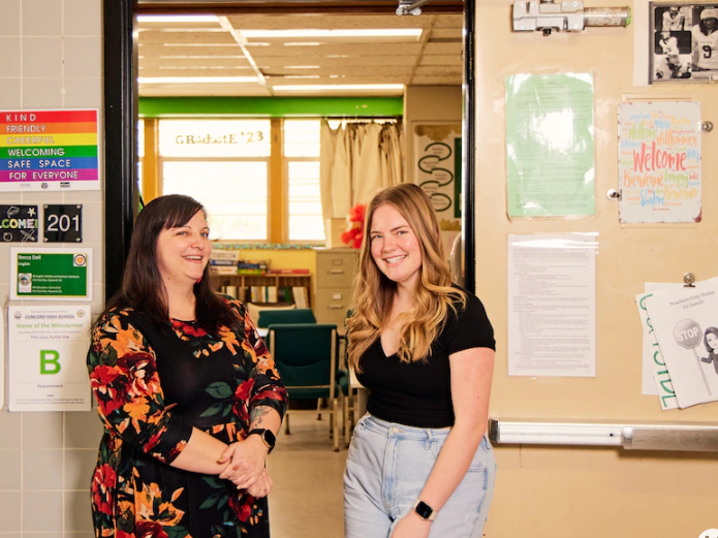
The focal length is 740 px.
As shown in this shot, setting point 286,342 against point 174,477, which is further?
point 286,342

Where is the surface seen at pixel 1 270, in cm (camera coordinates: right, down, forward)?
(-110, 0, 223)

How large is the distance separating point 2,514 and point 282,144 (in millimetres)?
6927

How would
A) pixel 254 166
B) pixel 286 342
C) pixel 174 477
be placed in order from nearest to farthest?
pixel 174 477, pixel 286 342, pixel 254 166

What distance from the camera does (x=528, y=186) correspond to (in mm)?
2197

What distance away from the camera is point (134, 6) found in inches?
87.5

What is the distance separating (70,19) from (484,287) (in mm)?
1494

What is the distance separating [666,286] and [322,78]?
5.75m

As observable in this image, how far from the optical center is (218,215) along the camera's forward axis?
8800 mm

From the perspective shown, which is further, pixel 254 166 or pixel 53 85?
pixel 254 166

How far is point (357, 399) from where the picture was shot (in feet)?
14.5

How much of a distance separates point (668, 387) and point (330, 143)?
22.5 feet

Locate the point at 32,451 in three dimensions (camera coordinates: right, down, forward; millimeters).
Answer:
(-1004, 561, 2255)

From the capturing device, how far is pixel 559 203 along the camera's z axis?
220 centimetres

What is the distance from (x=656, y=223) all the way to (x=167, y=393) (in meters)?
1.44

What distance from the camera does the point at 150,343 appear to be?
5.85 ft

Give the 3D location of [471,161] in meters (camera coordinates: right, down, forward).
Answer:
(0.33, -0.32, 2.22)

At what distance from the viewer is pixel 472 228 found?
2242 millimetres

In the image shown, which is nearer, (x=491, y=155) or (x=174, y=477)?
(x=174, y=477)

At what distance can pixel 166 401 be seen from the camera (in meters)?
1.79

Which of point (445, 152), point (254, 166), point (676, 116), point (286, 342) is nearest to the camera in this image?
point (676, 116)

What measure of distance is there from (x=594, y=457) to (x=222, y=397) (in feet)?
3.66

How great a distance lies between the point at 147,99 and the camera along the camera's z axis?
27.7ft
